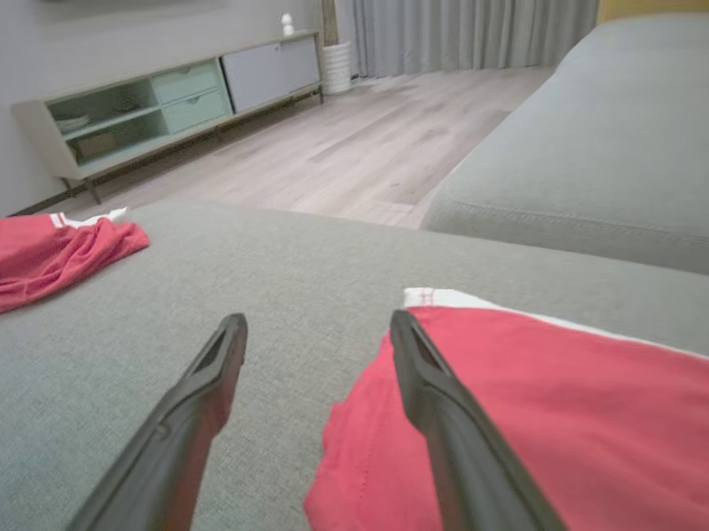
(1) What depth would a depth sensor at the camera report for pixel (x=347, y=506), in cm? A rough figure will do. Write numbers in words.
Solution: Ten centimetres
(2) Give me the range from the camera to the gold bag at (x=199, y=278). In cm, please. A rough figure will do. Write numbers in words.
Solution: Not found
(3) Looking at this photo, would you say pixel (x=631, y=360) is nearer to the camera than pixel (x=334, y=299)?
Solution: Yes
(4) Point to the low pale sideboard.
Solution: (x=165, y=110)
